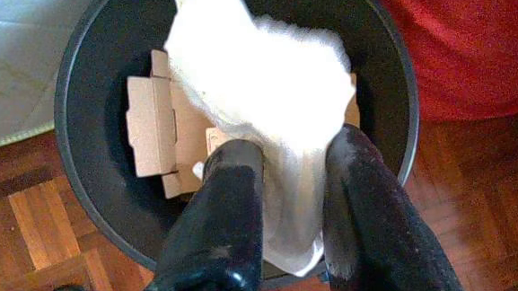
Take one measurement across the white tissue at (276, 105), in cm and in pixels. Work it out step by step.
Physical span ≈ 3.5 cm
Edge pixels: (224, 131), (348, 70)
Apparent span = √((348 − 224)² + (131 − 70)²) = 138 px
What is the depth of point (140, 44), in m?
0.373
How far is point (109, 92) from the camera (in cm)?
36.5
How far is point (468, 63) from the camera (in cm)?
35.5
